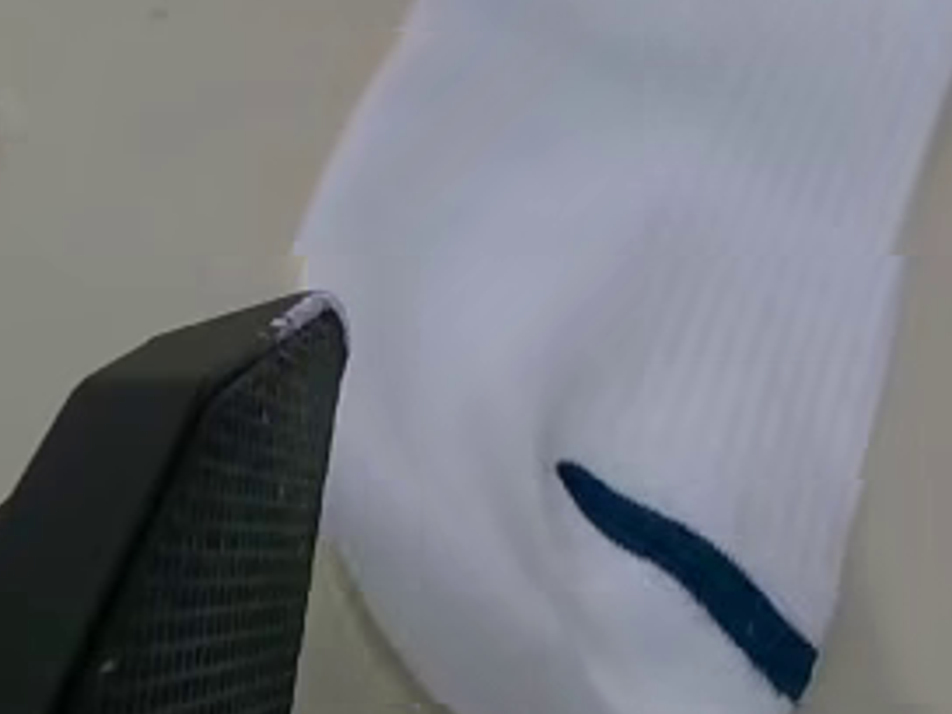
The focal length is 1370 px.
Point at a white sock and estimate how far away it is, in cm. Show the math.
Pixel: (600, 232)
Edges: (394, 59), (901, 221)
Size in the image = √((901 − 394)² + (221 − 59)²) = 532 px
Physical size ≈ 7.5 cm
Distance = focal length × physical size / size in the image = 1370 × 7.5 / 532 = 19.3 cm
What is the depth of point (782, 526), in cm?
17.0
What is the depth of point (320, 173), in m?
0.168
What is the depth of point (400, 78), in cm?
17.7
